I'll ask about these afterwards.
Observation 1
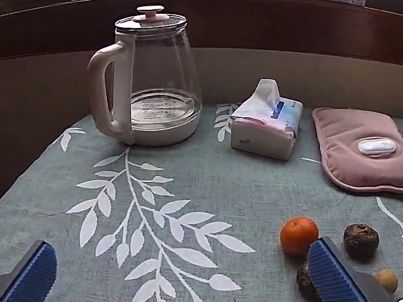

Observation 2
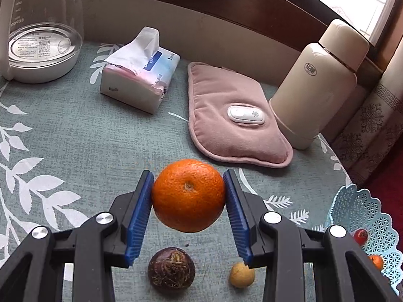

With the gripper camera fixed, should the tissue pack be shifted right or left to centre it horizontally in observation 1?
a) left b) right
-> a)
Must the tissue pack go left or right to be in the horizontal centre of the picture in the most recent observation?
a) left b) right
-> b)
